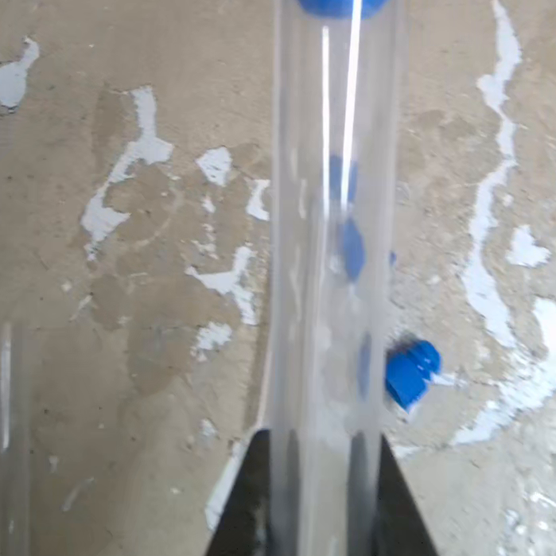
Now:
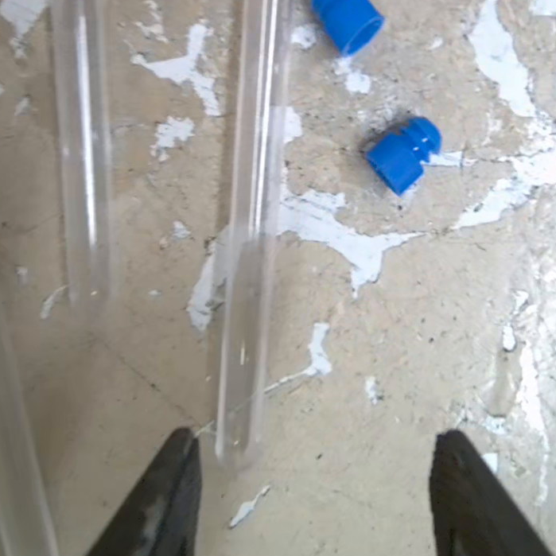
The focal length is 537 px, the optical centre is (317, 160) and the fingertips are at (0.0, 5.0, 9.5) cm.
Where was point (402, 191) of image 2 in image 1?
[407, 405]
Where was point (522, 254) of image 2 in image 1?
[511, 474]
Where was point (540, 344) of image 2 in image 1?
out of view
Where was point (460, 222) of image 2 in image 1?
[456, 438]
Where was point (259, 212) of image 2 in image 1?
[298, 420]
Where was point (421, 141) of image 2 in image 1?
[424, 361]
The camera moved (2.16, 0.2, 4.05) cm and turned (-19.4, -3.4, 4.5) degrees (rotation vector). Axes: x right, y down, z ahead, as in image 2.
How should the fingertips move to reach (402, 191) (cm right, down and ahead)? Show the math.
Match in image 1: (407, 405)
Lens distortion: small
Without the rotation = (407, 405) rotated by (19.4, 3.4, -4.5) degrees = (442, 202)
Disparity in x = 442 - 402 = 40 px
Pixels from centre = 442 - 317 = 125 px
Depth = (focal length * move right - pixels from centre * move ahead) / disparity = (537 * 2.16 - 125 * 4.05) / 40 = (1159.92 - 506.25) / 40 = 653.67 / 40 = 16.3 cm
Right of the camera = (x - centre x) * depth / focal length = (402 - 317) * 16.3 / 537 = 2.6 cm
Down from the camera = (y - centre y) * depth / focal length = (191 - 160) * 16.3 / 537 = 0.9 cm
From the fingertips = (right, down, depth) - fingertips = (2.6, 0.9, 16.3) - (0.0, 5.0, 9.5) = (2.6, -4.1, 6.8) cm
Is that point where the fingertips would close? no
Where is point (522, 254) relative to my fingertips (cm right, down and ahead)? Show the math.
Match in image 1: (511, 474)
Lens distortion: small
Without the rotation = (511, 474) rotated by (19.4, 3.4, -4.5) degrees = (538, 253)
Disparity in x = 538 - 522 = 16 px
Pixels from centre = 538 - 317 = 221 px
Depth = (focal length * move right - pixels from centre * move ahead) / disparity = (537 * 2.16 - 221 * 4.05) / 16 = (1159.92 - 895.05) / 16 = 264.87 / 16 = 16.6 cm
Right of the camera: about 6.4 cm
Down from the camera: about 2.7 cm
From the fingertips = (right, down, depth) - fingertips = (6.4, 2.7, 16.6) - (0.0, 5.0, 9.5) = (6.4, -2.3, 7.1) cm
Is that point where the fingertips would close? no
